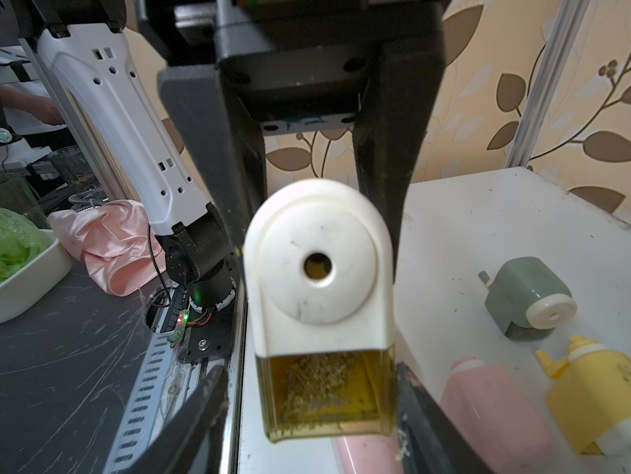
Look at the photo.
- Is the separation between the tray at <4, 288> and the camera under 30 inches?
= Yes
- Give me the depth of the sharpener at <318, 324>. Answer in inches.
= 3.3
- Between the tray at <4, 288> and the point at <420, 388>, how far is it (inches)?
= 23.6
